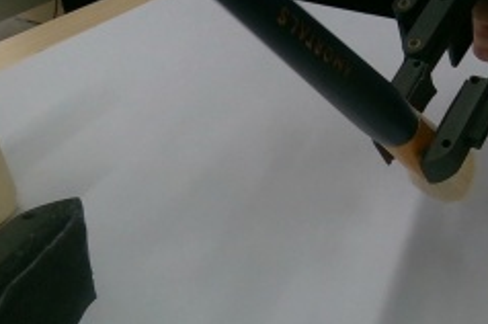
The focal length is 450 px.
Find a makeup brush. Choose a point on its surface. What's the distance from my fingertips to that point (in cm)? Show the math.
Where the fingertips would meet: pixel (290, 213), depth ≈ 11.4 cm
Makeup brush: pixel (341, 76), depth ≈ 12.3 cm
Forward = object depth - fingertip depth = 12.3 - 11.4 = 0.9 cm
Right of the fingertips ≈ 1.5 cm
Down from the fingertips ≈ -3.7 cm
Total distance = √(forward² + right² + down²) = √(0.9² + 1.5² + (-3.7)²) = 4.1 cm
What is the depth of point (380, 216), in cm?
28.5
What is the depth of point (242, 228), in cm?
27.5
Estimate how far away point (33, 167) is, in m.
0.315
